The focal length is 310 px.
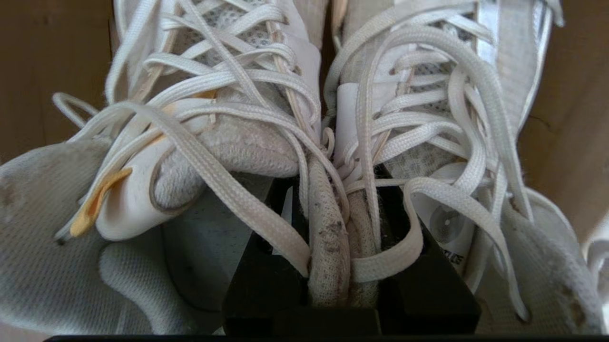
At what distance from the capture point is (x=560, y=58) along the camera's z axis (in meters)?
0.179

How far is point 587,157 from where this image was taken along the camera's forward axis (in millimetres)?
156

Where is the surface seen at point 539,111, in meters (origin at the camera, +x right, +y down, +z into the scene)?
(0.146, -0.037, 0.189)

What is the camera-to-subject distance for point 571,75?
0.171 metres

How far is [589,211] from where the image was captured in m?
0.151

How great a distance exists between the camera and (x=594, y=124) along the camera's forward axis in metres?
0.155

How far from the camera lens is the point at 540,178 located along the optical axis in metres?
0.182

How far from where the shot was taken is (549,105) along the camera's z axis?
0.182 meters

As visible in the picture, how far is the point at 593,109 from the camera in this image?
6.20 inches

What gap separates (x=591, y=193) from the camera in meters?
0.151

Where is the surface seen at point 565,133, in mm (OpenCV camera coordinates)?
(146, -21, 170)

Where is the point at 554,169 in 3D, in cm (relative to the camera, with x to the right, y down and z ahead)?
(14.2, -0.1, 17.3)
